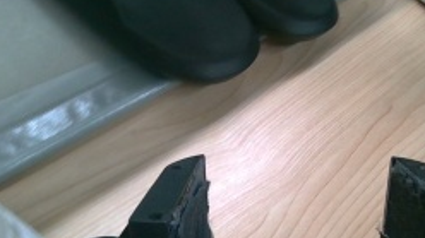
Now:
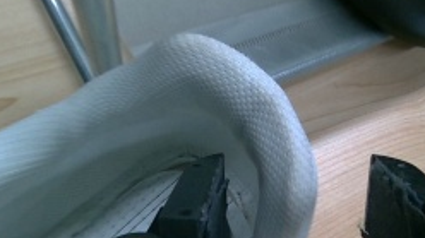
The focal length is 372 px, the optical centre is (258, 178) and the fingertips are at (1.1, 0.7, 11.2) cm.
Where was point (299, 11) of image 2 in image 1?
[89, 74]
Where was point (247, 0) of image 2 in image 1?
[37, 73]
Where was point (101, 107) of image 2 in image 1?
out of view
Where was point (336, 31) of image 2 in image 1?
[126, 85]
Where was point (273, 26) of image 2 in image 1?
[62, 93]
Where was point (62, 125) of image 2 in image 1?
out of view
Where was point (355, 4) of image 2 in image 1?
[138, 59]
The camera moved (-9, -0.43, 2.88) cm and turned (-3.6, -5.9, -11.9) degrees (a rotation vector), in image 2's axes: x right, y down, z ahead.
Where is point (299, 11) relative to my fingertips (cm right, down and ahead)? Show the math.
Same point in image 1: (89, 74)
Lens distortion: small
Without the rotation = (89, 74) rotated by (3.6, 5.9, 11.9) degrees = (157, 24)
Parallax in x = 157 - 299 = -142 px
Pixels from centre = 157 - 258 = -101 px
Depth = (focal length · move right - pixels from centre · move ahead) / parallax = (372 · (-9) - (-101) · 2.88) / (-142) = (-3348 - (-290.88)) / (-142) = -3057.12 / (-142) = 21.5 cm
Right of the camera ≈ 2.3 cm
Down from the camera ≈ -9.8 cm
From the fingertips = (right, down, depth) - fingertips = (2.3, -9.8, 21.5) - (1.1, 0.7, 11.2) = (1.2, -10.5, 10.3) cm
Between the fingers? no
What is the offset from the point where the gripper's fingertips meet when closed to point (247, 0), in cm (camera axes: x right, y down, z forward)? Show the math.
Same point in image 1: (37, 73)
Lens distortion: small
Without the rotation = (37, 73) rotated by (3.6, 5.9, 11.9) degrees = (109, 15)
Parallax in x = 109 - 247 = -138 px
Pixels from centre = 109 - 258 = -149 px
Depth = (focal length · move right - pixels from centre · move ahead) / parallax = (372 · (-9) - (-149) · 2.88) / (-138) = (-3348 - (-429.12)) / (-138) = -2918.88 / (-138) = 21.2 cm
Right of the camera = (x - centre x) · depth / focal length = (247 - 258) · 21.2 / 372 = -0.6 cm
Down from the camera = (y - centre y) · depth / focal length = (0 - 178) · 21.2 / 372 = -10.1 cm
From the fingertips = (right, down, depth) - fingertips = (-0.6, -10.1, 21.2) - (1.1, 0.7, 11.2) = (-1.7, -10.8, 10.0) cm
Between the fingers? no
